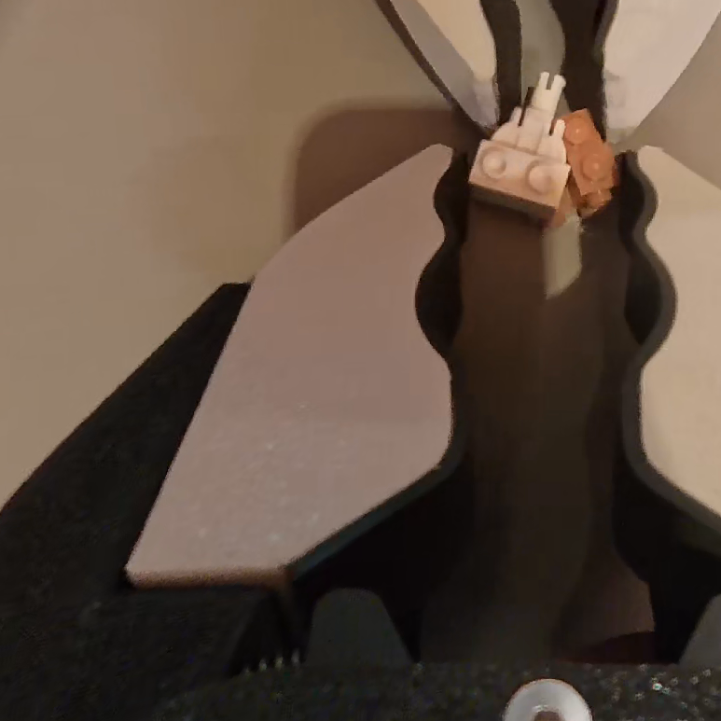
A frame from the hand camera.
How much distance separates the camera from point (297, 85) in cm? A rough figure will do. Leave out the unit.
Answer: 15
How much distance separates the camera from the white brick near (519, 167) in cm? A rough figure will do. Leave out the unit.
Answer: 12
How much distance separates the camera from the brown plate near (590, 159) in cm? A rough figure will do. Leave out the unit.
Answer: 12
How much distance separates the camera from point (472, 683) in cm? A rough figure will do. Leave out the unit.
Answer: 6
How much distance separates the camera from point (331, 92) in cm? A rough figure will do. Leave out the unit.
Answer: 15
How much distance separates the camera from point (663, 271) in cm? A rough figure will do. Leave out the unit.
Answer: 9
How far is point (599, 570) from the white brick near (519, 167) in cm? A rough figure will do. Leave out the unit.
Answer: 7
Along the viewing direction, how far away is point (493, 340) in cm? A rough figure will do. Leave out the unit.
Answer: 14
